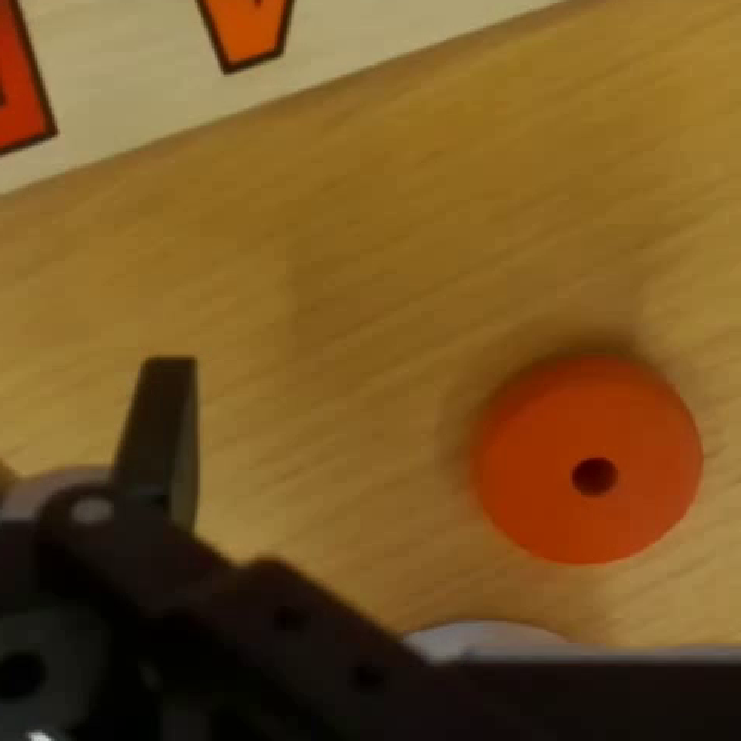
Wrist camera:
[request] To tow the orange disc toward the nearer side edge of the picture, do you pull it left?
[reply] no
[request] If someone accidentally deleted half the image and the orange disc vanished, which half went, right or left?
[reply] right
